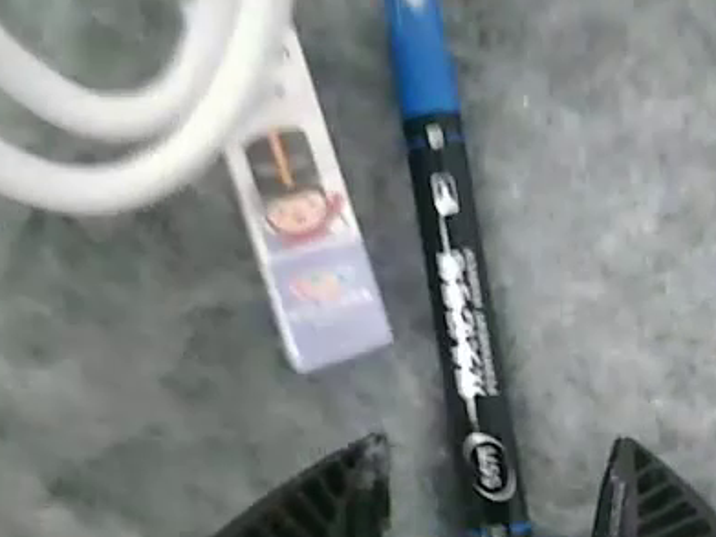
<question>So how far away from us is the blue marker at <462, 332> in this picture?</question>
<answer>About 137 millimeters.</answer>
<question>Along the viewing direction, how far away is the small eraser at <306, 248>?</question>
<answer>About 135 millimeters.</answer>
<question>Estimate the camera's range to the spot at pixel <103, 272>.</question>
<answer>About 148 millimeters.</answer>
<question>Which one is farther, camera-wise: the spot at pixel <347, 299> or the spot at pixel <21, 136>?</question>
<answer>The spot at pixel <21, 136>.</answer>
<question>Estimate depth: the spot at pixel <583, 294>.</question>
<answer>About 145 millimeters.</answer>
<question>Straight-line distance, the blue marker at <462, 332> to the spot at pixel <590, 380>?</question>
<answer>About 27 millimeters.</answer>
